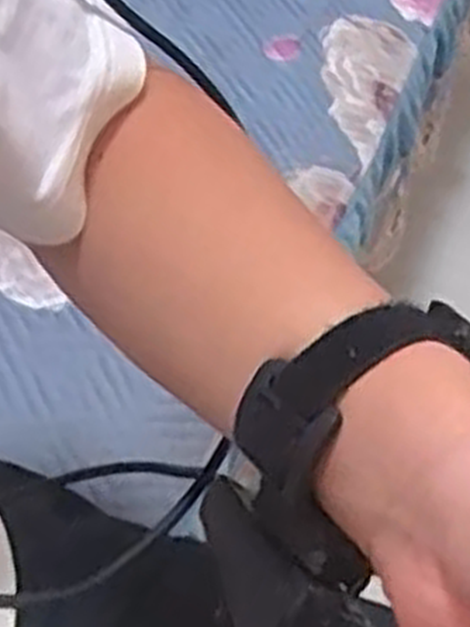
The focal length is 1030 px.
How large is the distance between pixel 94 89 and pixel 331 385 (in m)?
0.138

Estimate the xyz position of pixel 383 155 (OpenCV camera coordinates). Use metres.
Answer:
(0.133, -0.141, 0.911)

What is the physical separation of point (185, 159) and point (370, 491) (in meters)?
0.146

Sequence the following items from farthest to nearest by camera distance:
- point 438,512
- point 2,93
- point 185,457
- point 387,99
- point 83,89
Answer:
point 387,99 > point 185,457 > point 83,89 > point 2,93 > point 438,512

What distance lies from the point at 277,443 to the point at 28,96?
136mm

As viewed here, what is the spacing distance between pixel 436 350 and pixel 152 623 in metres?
0.257

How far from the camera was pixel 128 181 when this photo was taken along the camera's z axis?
0.367m

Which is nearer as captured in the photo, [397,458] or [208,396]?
[397,458]

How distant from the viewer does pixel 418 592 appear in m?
0.267

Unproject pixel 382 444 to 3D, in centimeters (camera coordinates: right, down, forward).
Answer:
(3.9, 3.5, 27.6)

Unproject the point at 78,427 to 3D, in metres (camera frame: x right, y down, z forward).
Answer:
(-0.098, 0.071, 0.657)

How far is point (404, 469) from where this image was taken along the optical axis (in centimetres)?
26.9

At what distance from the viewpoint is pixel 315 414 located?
11.41 inches

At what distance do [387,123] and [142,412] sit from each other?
37.2 cm

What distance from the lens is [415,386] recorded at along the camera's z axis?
0.275m

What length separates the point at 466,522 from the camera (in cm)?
25.3

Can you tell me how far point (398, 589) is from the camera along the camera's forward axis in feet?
0.890

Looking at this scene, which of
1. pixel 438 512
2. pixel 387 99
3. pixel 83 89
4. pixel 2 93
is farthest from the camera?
pixel 387 99

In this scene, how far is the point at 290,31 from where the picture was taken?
899mm

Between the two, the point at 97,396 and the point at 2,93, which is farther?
the point at 97,396

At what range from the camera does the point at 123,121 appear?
0.379 meters

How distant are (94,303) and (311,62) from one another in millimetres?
553

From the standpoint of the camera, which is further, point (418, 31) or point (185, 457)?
point (418, 31)
